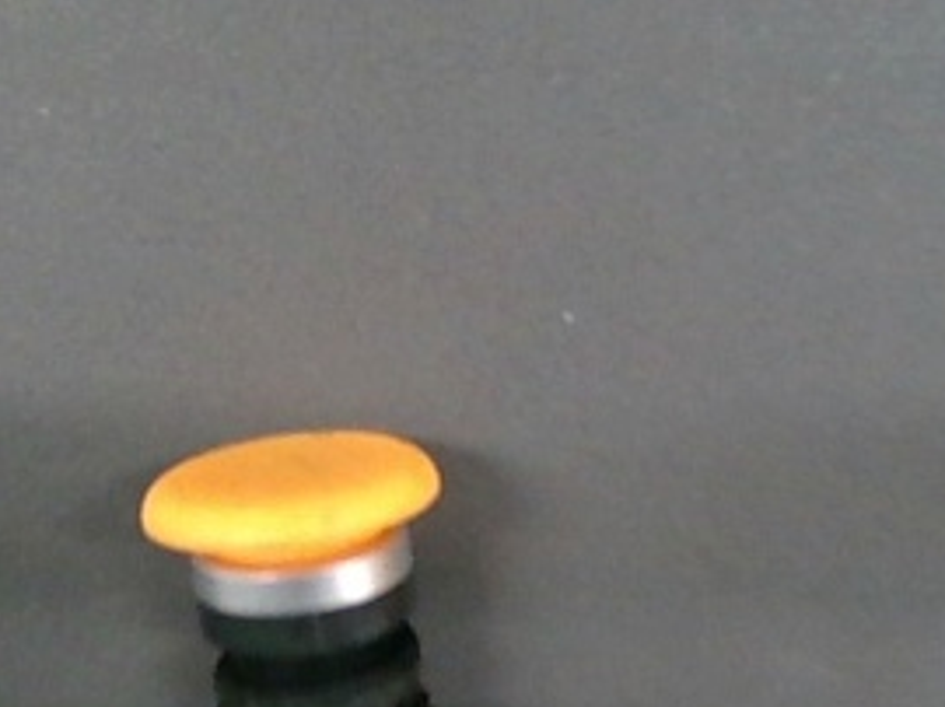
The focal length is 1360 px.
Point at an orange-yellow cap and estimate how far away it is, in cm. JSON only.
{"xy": [309, 498], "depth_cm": 17.3}
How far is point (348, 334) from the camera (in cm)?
19.4
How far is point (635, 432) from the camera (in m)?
0.197
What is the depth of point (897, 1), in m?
0.182
